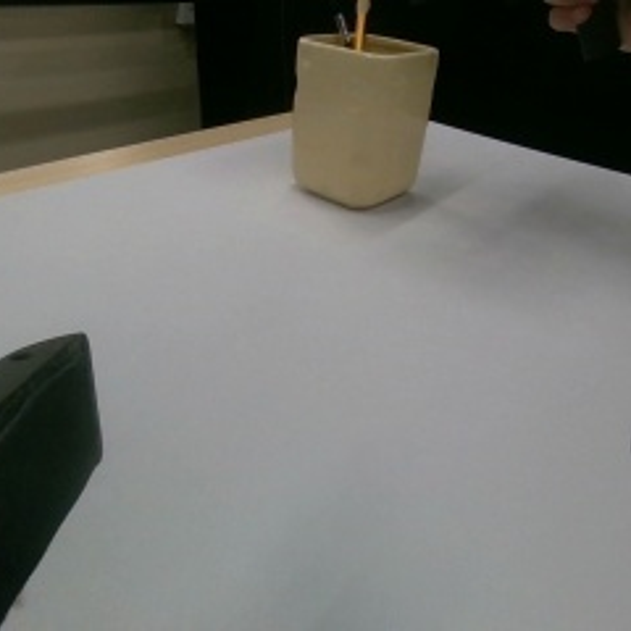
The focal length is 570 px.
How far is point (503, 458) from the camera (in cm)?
23.0
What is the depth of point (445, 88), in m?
0.948
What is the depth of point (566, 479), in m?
0.223
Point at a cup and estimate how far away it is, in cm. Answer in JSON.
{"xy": [366, 90], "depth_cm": 37.6}
